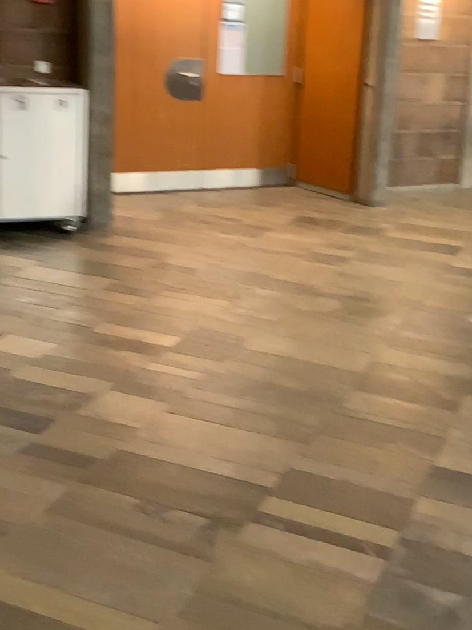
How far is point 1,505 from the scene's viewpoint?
2.94 meters

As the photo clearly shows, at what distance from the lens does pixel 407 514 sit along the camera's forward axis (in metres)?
3.00

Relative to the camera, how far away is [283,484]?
3148 mm

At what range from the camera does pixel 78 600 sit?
2.52 metres

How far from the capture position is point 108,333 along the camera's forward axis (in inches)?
175

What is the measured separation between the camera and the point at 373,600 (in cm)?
258

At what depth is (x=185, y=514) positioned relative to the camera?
2938 millimetres

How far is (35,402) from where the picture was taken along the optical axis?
3.67 meters

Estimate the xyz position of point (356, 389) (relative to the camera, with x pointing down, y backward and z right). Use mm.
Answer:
(317, -3928, 515)

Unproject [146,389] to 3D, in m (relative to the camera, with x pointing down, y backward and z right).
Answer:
(0.31, -3.84, -0.37)

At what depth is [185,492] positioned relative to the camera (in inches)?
121
